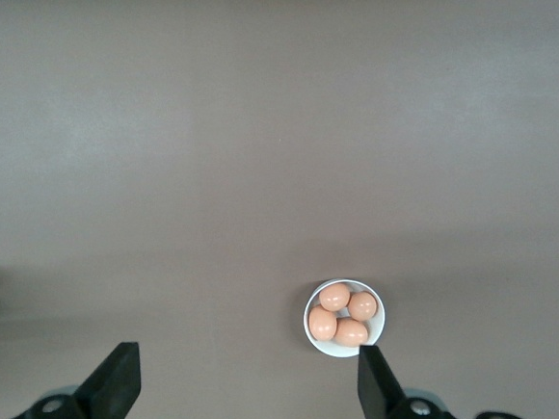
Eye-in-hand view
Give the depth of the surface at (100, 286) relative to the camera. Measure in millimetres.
roughly 571mm
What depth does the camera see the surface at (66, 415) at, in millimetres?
roughly 101mm
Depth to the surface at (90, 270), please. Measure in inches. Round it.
roughly 22in
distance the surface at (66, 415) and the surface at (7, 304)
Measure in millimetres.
roughly 602mm
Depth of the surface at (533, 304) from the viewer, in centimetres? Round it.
roughly 60cm
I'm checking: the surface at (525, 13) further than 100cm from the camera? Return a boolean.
false
